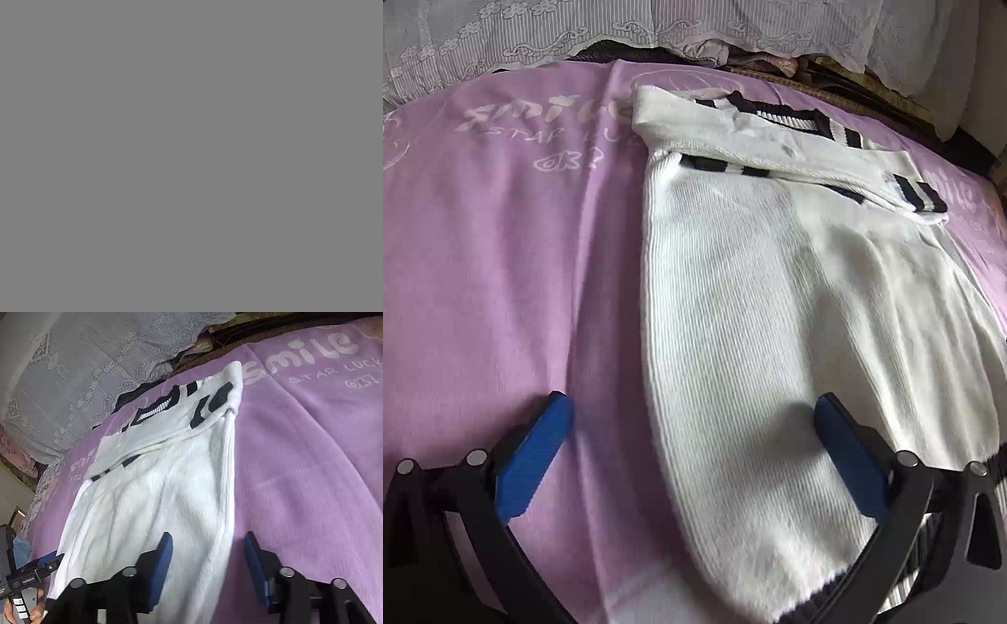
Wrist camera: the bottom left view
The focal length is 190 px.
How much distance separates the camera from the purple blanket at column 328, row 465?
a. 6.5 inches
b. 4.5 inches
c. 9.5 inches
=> b.
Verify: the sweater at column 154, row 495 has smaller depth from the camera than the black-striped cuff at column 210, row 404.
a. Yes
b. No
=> a.
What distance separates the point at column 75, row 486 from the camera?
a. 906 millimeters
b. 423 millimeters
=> b.
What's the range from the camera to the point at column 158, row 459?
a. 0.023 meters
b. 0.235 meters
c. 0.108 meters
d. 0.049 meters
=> b.
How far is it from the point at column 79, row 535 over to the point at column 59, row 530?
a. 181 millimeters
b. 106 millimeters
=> a.
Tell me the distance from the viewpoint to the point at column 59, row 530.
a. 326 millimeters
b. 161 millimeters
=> a.
